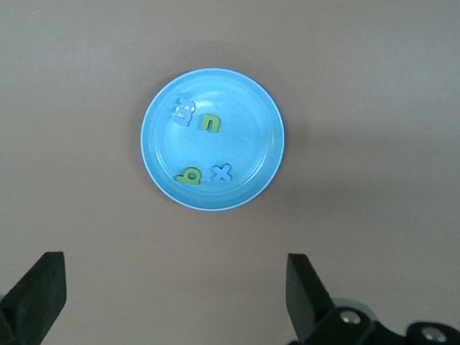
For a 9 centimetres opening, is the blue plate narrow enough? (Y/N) N
